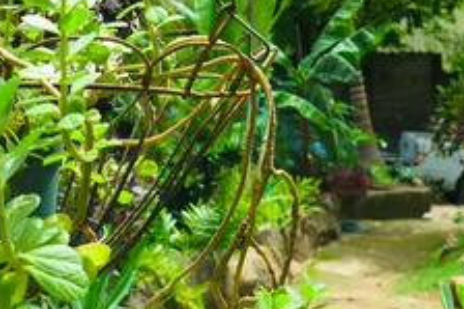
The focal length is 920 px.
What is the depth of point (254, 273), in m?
5.754
